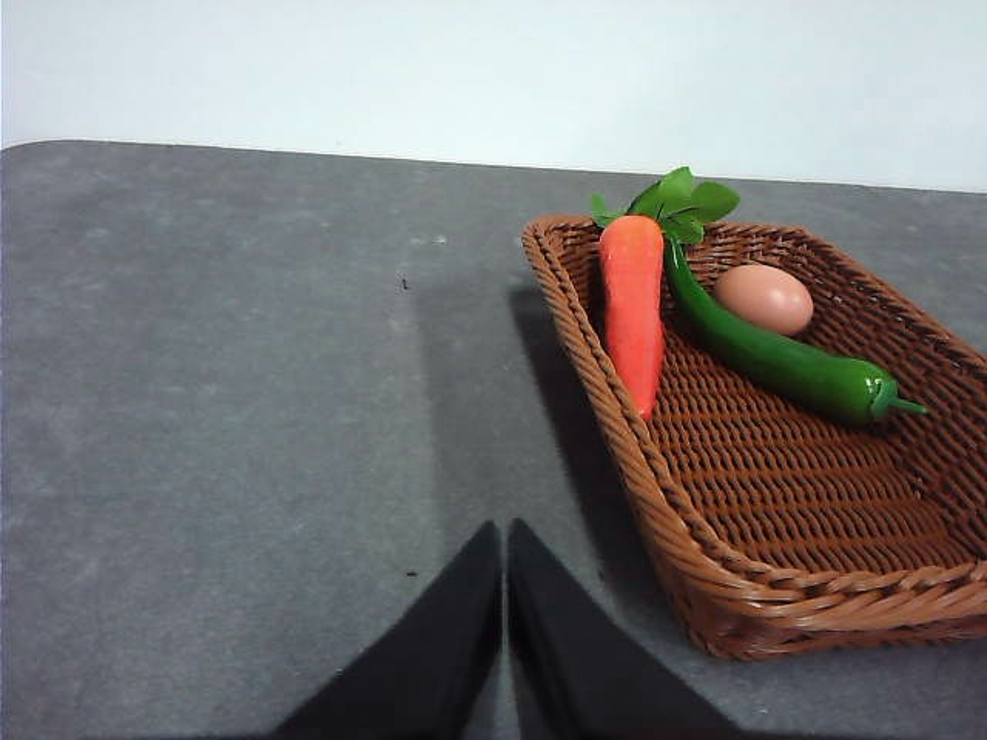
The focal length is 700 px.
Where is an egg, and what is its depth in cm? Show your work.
Location: (762, 296)
Endpoints: (716, 280), (813, 312)
Size in the image = √((813 − 716)² + (312 − 280)²) = 102 px
Real size ≈ 5.9 cm
Depth = focal length × real size ÷ size in the image = 700 × 5.9 ÷ 102 = 40.5 cm
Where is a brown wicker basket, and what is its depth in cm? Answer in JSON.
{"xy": [773, 507], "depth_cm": 30.7}
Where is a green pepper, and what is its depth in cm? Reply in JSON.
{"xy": [773, 358], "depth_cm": 37.4}
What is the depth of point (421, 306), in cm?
46.0
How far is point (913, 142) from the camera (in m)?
0.80
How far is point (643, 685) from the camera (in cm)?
7.3
